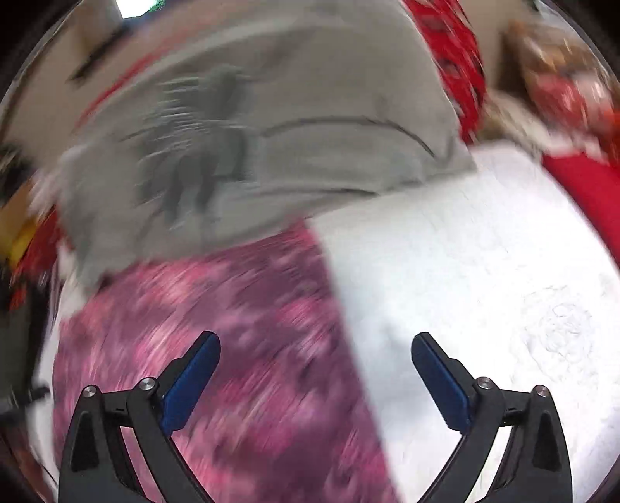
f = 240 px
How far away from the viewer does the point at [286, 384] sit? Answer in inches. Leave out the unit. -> 5.2
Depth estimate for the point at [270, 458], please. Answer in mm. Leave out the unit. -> 102
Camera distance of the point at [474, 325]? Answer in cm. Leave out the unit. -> 12.7
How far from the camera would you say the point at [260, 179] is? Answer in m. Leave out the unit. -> 0.205
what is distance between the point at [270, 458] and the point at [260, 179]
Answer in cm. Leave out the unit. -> 21.7
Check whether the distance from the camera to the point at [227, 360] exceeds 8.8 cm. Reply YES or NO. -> YES
